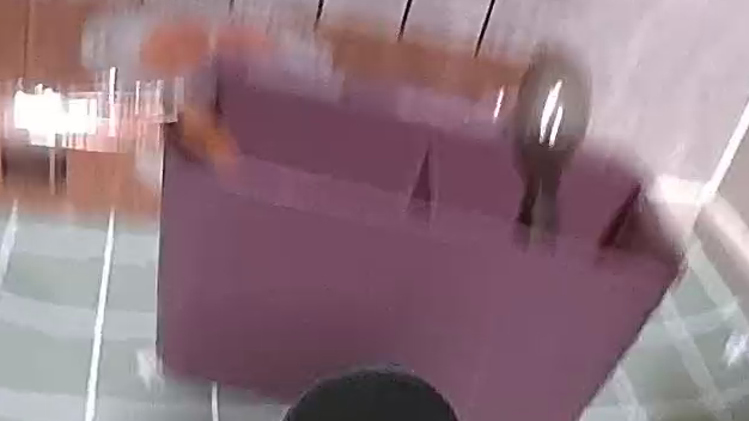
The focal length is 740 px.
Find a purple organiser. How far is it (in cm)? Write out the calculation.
Pixel: (359, 233)
Opposite edges: (162, 214), (653, 307)
Apparent span = √((653 − 162)² + (307 − 214)²) = 500 px
Real span ≈ 17.4 cm
Distance = focal length × real span / apparent span = 740 × 17.4 / 500 = 25.8 cm
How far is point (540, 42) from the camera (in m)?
0.35
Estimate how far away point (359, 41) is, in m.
0.33
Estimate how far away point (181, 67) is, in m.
0.33
